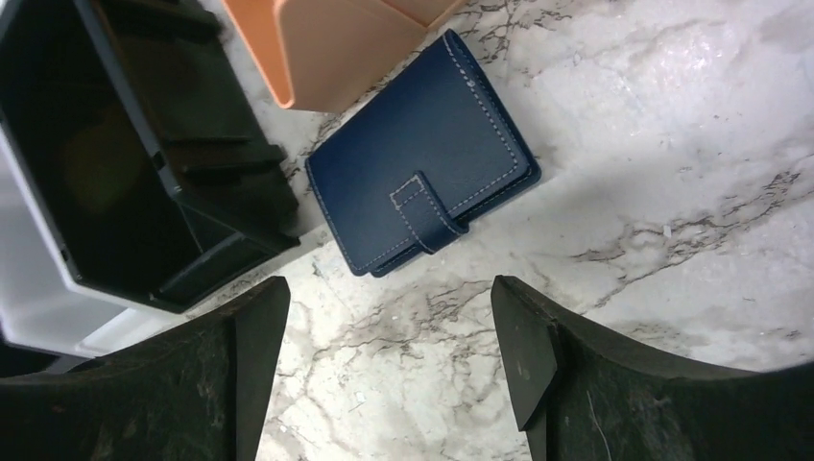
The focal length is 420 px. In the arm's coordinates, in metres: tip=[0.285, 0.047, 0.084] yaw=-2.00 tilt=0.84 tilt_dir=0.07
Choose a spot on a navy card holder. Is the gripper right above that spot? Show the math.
Navy card holder: pixel (422, 207)
Where the gripper would land: (461, 249)
Gap right in the picture ≈ -0.008 m
Gap up in the picture ≈ 0.023 m
Picture right, in the arm's axes = (cos(yaw), sin(yaw)) = (cos(-2.00), sin(-2.00)) = (-0.416, -0.909)
Picture up, in the arm's axes = (-sin(yaw), cos(yaw)) = (0.909, -0.416)
Move = gap right × picture right + gap up × picture up = -0.008 × (-0.416, -0.909) + 0.023 × (0.909, -0.416) = (0.024, -0.002) m
Goal = tip + move = (0.285, 0.047) + (0.024, -0.002) = (0.309, 0.045) m
Distance to move = √(0.024² + (-0.002)²) = 0.024 m
Lined up (within 0.02 m)? 0.024 ≥ 0.02, so no
